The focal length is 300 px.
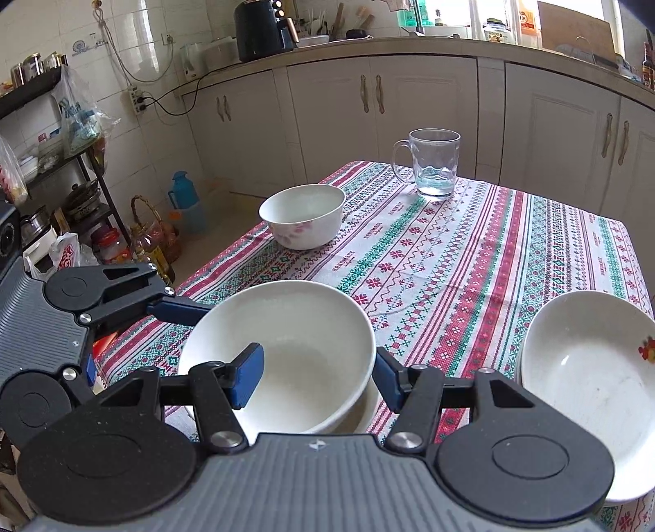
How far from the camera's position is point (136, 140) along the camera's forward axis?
4.404ft

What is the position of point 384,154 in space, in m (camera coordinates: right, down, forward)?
(0.244, -0.475, 1.053)

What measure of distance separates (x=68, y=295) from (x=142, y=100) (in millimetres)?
1705

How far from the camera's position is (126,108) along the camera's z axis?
1.218 meters

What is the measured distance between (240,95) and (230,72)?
13.2 centimetres

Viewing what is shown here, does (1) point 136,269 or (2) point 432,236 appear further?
(2) point 432,236

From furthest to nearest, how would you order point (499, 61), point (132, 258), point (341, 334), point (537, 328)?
point (132, 258) > point (499, 61) > point (537, 328) > point (341, 334)

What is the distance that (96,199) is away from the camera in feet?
3.750

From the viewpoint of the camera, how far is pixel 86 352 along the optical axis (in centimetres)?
12.0

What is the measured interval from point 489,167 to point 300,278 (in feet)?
2.791

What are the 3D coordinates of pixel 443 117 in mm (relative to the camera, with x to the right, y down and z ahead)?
(405, -535, 829)

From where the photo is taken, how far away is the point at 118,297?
6.45 inches

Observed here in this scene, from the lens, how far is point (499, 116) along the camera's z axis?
71.0cm

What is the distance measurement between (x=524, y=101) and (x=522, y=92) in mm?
29

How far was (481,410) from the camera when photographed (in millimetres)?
63

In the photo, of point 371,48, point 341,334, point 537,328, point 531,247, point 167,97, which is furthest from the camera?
point 167,97

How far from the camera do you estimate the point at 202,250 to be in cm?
149.1

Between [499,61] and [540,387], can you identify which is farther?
[499,61]

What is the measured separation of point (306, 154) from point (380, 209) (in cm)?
95.8

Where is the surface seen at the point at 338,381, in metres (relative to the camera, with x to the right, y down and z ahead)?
(0.010, 0.053, 0.157)

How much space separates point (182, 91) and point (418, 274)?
178.1cm

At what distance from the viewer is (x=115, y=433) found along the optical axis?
0.048 metres
